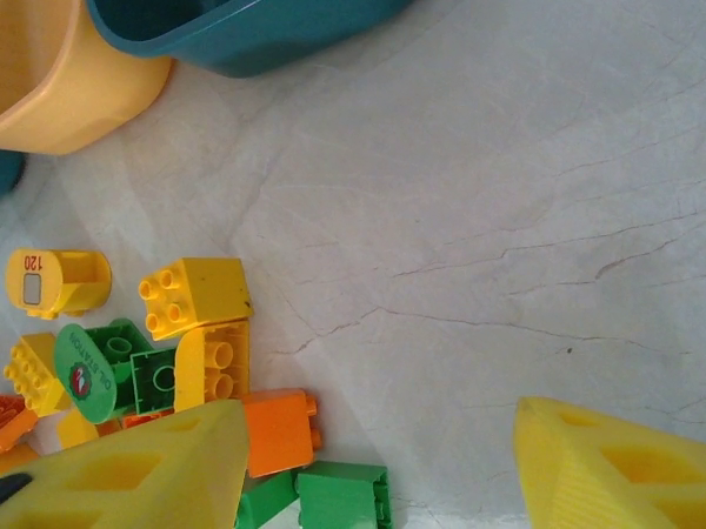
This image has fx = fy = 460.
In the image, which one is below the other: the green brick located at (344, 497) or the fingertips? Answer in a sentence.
In the image, the green brick located at (344, 497) is below the fingertips.

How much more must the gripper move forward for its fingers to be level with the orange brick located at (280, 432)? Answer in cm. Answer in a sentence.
Along the tool axis, the orange brick located at (280, 432) sits beyond the tool tip by 7.9cm.

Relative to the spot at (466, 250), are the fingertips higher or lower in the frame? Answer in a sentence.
In the frame, the fingertips appear lower than the spot at (466, 250).

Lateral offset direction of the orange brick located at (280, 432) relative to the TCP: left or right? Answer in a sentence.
Measured against the claw, the orange brick located at (280, 432) lies left.

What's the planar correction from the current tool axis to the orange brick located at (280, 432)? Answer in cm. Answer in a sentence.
In the gripper frame, pointing the fingers straight at the orange brick located at (280, 432) calls for a shift of 4.2cm left and 9.0cm down.

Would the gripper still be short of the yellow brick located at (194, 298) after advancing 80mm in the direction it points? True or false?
true

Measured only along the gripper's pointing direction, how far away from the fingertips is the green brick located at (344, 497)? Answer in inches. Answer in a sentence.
For the fingertips to be even with the green brick located at (344, 497), the arm must advance 2.4in.

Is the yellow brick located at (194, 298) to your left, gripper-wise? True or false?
true

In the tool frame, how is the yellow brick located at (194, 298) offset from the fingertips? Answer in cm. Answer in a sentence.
The hand-frame displacement from the fingertips to the yellow brick located at (194, 298) is 8.3cm left, 4.1cm down and 11.1cm forward.

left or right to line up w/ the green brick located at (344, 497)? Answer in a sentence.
To center on the green brick located at (344, 497), the arm must translate left.

